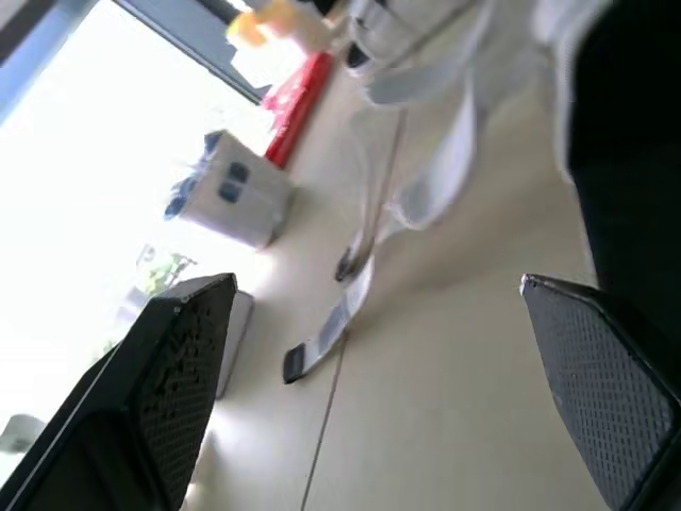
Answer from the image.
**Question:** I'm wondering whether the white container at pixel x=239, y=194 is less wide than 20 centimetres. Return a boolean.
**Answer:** true

